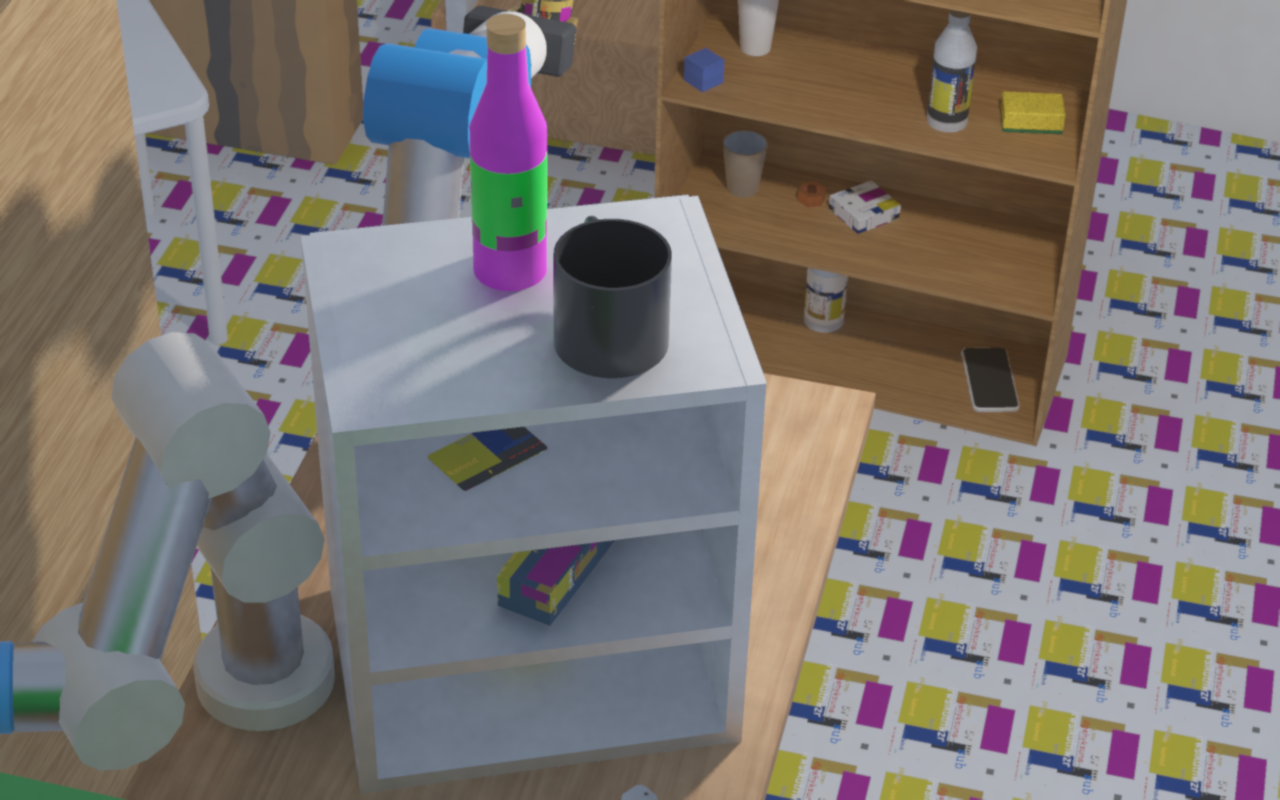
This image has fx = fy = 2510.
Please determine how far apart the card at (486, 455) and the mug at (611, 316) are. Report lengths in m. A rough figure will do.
0.2 m.
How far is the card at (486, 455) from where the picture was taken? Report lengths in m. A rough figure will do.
2.1 m.
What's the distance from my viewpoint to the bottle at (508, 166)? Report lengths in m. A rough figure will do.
1.9 m.
